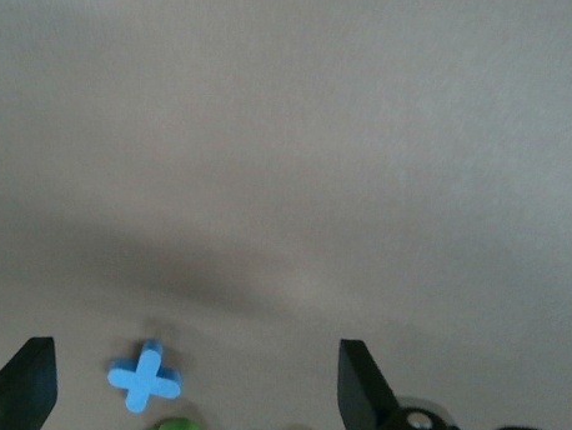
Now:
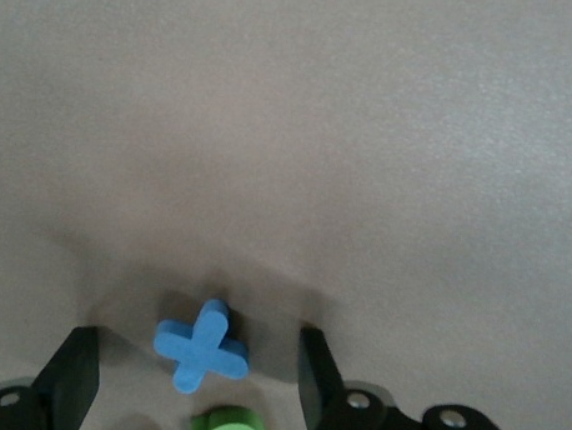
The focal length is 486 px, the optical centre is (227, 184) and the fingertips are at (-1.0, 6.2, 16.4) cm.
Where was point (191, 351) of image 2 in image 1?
[137, 381]
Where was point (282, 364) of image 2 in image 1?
[207, 383]
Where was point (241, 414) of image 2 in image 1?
[182, 423]
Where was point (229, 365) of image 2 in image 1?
[166, 388]
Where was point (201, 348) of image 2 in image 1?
[144, 378]
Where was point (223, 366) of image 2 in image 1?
[162, 389]
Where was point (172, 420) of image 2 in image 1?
out of view
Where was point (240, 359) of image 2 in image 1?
[173, 383]
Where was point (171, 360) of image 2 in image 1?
[123, 389]
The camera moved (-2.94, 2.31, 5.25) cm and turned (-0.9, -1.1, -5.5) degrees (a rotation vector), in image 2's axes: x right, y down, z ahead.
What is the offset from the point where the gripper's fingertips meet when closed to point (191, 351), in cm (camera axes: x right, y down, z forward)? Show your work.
In image 1: (137, 381)
Lens distortion: small
Corrected for the turn = (137, 381) rotated by (0.9, 1.1, 5.5) degrees = (129, 363)
Disparity in x = 129 - 191 = -62 px
Pixels from centre = 129 - 227 = -98 px
Depth = (focal length · move right - pixels from centre · move ahead) / disparity = (486 · (-2.94) - (-98) · 5.25) / (-62) = (-1428.84 - (-514.5)) / (-62) = -914.34 / (-62) = 14.7 cm
Right of the camera = (x - centre x) · depth / focal length = (191 - 227) · 14.7 / 486 = -1.1 cm
Down from the camera = (y - centre y) · depth / focal length = (351 - 184) · 14.7 / 486 = 5.1 cm
Offset = (right, down, depth) - fingertips = (-1.1, 5.1, 14.7) - (-1.0, 6.2, 16.4) = (-0.1, -1.1, -1.7) cm
Would closing now pinch that exact spot? maybe
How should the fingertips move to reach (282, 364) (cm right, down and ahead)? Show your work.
In image 1: (207, 383)
Lens distortion: small
Corrected for the turn = (207, 383) rotated by (0.9, 1.1, 5.5) degrees = (198, 372)
Disparity in x = 198 - 282 = -84 px
Pixels from centre = 198 - 227 = -29 px
Depth = (focal length · move right - pixels from centre · move ahead) / disparity = (486 · (-2.94) - (-29) · 5.25) / (-84) = (-1428.84 - (-152.25)) / (-84) = -1276.59 / (-84) = 15.2 cm
Right of the camera = (x - centre x) · depth / focal length = (282 - 227) · 15.2 / 486 = 1.7 cm
Down from the camera = (y - centre y) · depth / focal length = (364 - 184) · 15.2 / 486 = 5.6 cm
Offset = (right, down, depth) - fingertips = (1.7, 5.6, 15.2) - (-1.0, 6.2, 16.4) = (2.7, -0.6, -1.2) cm
Would closing now pinch that exact spot? maybe
